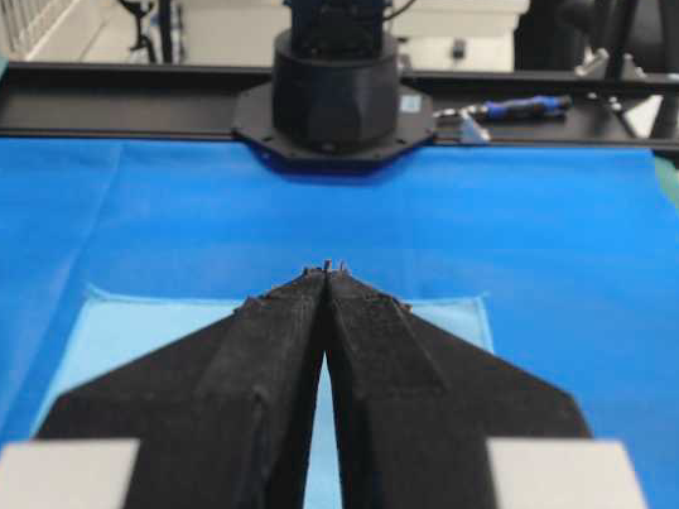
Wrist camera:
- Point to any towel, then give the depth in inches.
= (131, 337), 21 inches
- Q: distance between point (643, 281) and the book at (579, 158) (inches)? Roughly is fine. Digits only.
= not found
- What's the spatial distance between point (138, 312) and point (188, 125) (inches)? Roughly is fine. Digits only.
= 12
